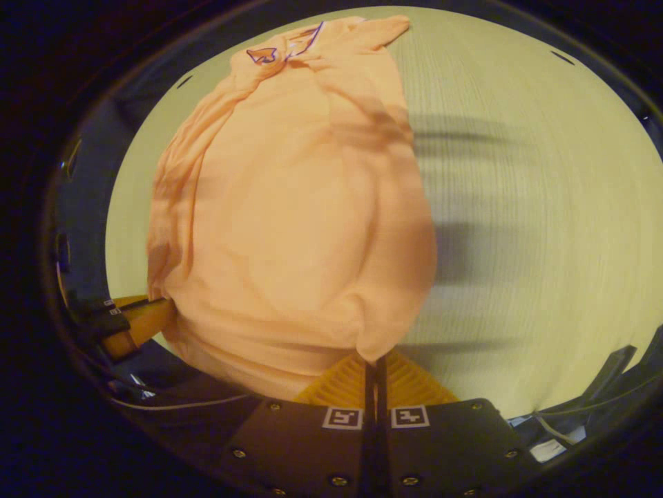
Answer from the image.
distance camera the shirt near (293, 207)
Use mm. 129 mm from the camera.
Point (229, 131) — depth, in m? I'd estimate 0.153 m.
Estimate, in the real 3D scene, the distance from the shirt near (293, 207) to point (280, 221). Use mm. Best guess: 12 mm.
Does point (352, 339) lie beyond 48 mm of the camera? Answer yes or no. Yes
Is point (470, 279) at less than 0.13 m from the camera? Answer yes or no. Yes
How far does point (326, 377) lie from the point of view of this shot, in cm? It's roughly 9.9 cm from the lens.
